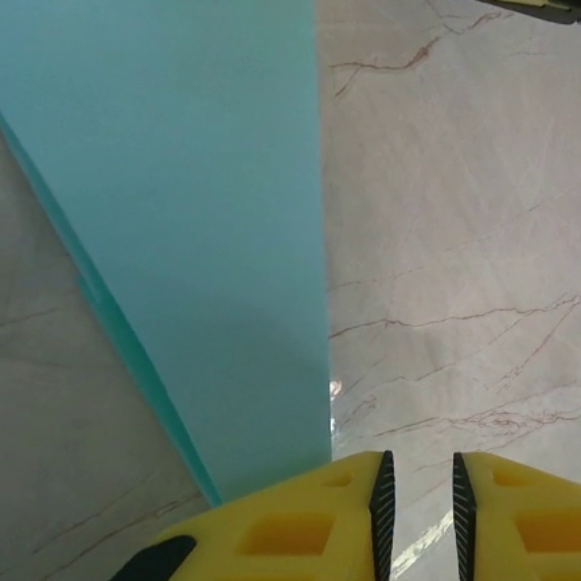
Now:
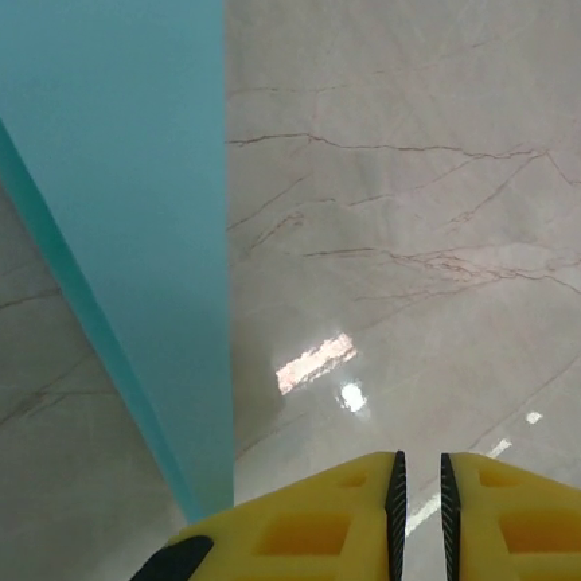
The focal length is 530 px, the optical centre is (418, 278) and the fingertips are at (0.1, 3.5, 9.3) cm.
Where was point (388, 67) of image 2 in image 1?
[456, 243]
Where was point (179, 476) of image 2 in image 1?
out of view
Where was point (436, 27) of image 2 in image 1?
[499, 198]
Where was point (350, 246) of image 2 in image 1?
[415, 419]
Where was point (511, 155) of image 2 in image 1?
[557, 305]
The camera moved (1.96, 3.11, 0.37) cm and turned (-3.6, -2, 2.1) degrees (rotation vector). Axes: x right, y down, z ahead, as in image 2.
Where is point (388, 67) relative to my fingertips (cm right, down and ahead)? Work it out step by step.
Match in image 1: (456, 243)
Lens distortion: small
With the camera's turn undone = (456, 243) rotated by (3.6, 2, -2.1) degrees = (473, 207)
Disparity in y = 207 - 67 = 140 px
Pixels from centre = 207 - 278 = -71 px
Depth = (focal length * move down - pixels from centre * move ahead) / disparity = (530 * 3.11 - (-71) * 0.37) / 140 = (1648.3 - (-26.27)) / 140 = 1674.57 / 140 = 12.0 cm
Right of the camera = (x - centre x) * depth / focal length = (388 - 418) * 12.0 / 530 = -0.7 cm
Down from the camera = (y - centre y) * depth / focal length = (67 - 278) * 12.0 / 530 = -4.8 cm
From the fingertips = (right, down, depth) - fingertips = (-0.7, -4.8, 12.0) - (0.1, 3.5, 9.3) = (-0.8, -8.3, 2.7) cm
Between the fingers? no
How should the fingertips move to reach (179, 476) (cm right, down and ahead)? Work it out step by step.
Match in image 1: out of view, so can't triangulate
Estimated depth ~ 9.7 cm
Right of the camera = (x - centre x) * depth / focal length = (179 - 418) * 9.7 / 530 = -4.4 cm
Down from the camera = (y - centre y) * depth / focal length = (476 - 278) * 9.7 / 530 = 3.6 cm
From the fingertips = (right, down, depth) - fingertips = (-4.4, 3.6, 9.7) - (0.1, 3.5, 9.3) = (-4.5, 0.1, 0.4) cm
Between the fingers? maybe
